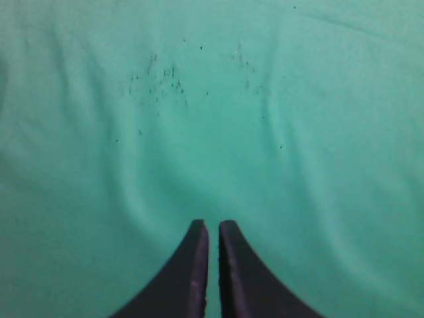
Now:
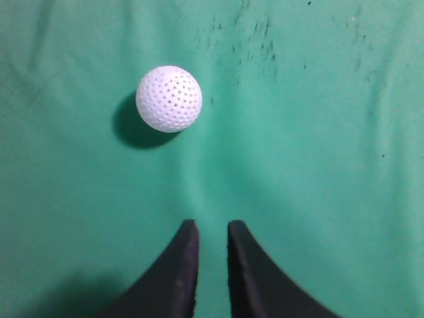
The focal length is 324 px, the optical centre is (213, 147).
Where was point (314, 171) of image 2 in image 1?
[230, 171]
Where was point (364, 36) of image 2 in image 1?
[246, 62]
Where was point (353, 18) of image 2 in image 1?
[236, 52]
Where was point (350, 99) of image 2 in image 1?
[247, 110]
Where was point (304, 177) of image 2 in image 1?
[223, 177]
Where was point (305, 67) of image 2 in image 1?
[207, 93]
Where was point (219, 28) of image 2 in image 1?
[137, 78]
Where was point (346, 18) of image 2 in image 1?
[230, 53]
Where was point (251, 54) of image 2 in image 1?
[164, 92]
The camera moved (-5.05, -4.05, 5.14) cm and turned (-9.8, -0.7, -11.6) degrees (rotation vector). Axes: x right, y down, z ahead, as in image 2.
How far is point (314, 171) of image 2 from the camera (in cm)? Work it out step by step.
Match in image 1: (230, 171)
Lens distortion: small
With the camera's turn undone = (230, 171) rotated by (9.8, 0.7, 11.6) degrees = (234, 119)
Parallax in x = 234 − 314 = -80 px
Pixels from centre = 234 − 213 = 21 px
Depth = (focal length × move right − pixels from centre × move ahead) ÷ parallax = (324 × (-5.05) − 21 × 5.14) ÷ (-80) = (-1636.2 − 107.94) ÷ (-80) = -1744.14 ÷ (-80) = 21.8 cm
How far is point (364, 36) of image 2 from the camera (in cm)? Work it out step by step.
Match in image 1: (246, 62)
Lens distortion: small
With the camera's turn undone = (246, 62) rotated by (9.8, 0.7, 11.6) degrees = (275, 9)
Parallax in x = 275 − 364 = -89 px
Pixels from centre = 275 − 213 = 62 px
Depth = (focal length × move right − pixels from centre × move ahead) ÷ parallax = (324 × (-5.05) − 62 × 5.14) ÷ (-89) = (-1636.2 − 318.68) ÷ (-89) = -1954.88 ÷ (-89) = 22.0 cm
